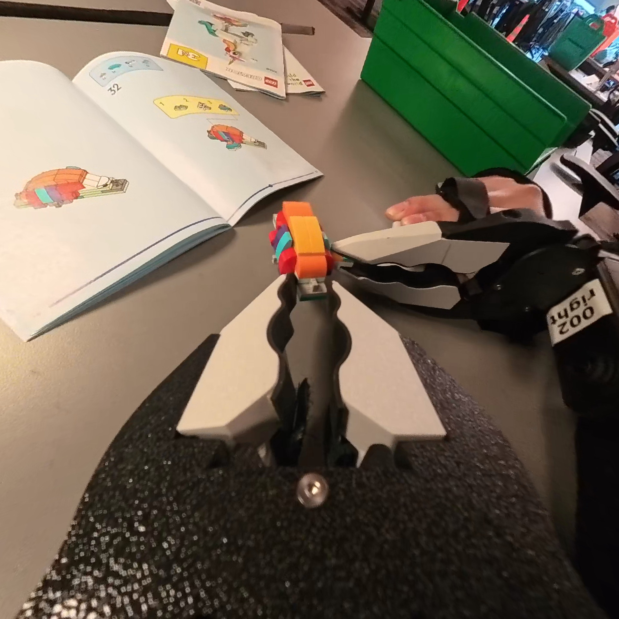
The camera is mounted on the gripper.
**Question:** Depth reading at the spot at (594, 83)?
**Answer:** 264.2 cm

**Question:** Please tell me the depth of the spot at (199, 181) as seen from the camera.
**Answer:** 19.4 cm

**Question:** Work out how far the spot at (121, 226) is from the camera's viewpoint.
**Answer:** 15.2 cm

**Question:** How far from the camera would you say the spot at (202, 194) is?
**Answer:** 19.3 cm

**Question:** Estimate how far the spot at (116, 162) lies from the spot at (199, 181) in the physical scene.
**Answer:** 5.0 cm

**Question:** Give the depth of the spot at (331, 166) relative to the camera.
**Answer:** 27.1 cm

